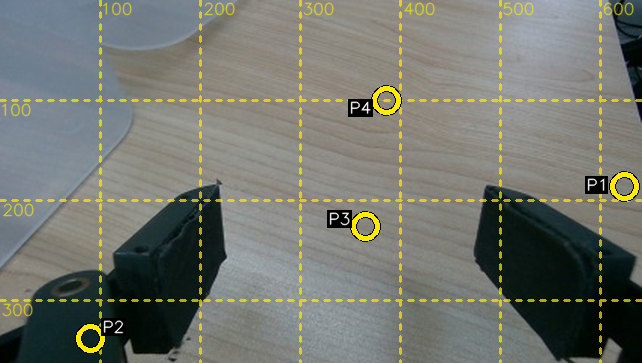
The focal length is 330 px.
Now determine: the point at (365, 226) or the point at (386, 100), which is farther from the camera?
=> The point at (386, 100) sits farther back.
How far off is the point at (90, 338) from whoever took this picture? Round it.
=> Roughly 2 in from the viewpoint.
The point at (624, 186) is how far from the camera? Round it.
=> I'd estimate 6 in.
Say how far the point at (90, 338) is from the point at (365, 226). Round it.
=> approx 4 in
